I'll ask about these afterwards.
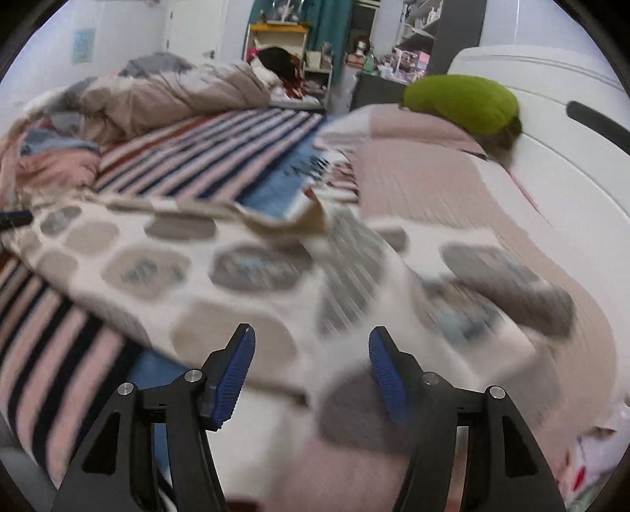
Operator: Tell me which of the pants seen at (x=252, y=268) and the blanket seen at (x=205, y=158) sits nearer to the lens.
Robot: The pants
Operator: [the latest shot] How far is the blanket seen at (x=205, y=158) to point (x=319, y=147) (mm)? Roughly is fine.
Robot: 298 mm
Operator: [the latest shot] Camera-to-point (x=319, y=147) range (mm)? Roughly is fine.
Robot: 595 mm
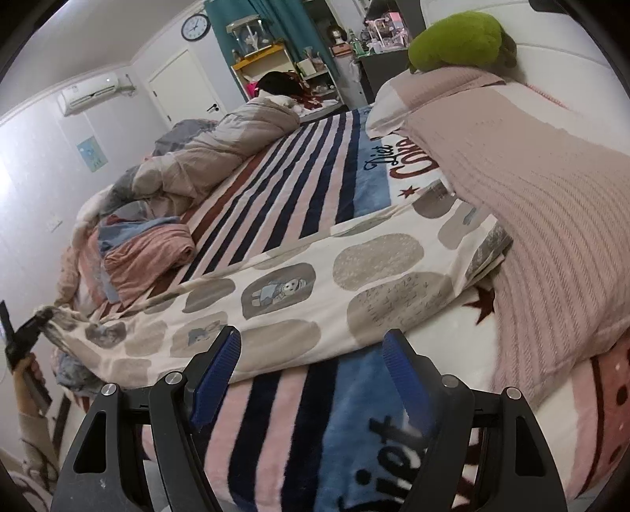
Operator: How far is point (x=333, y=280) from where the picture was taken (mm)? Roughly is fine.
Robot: 296 mm
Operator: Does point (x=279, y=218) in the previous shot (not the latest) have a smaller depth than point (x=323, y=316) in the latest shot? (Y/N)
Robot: N
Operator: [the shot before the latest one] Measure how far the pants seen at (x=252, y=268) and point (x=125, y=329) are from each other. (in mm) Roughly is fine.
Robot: 148 mm
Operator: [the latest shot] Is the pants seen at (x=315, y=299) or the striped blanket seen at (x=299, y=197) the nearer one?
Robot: The pants
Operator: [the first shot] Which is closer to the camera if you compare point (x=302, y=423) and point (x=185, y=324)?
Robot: Point (x=302, y=423)
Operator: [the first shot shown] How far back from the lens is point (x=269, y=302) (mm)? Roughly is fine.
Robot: 219 mm
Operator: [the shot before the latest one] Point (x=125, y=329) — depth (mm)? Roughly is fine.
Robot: 171 mm
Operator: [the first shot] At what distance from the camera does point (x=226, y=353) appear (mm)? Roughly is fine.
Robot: 90 mm
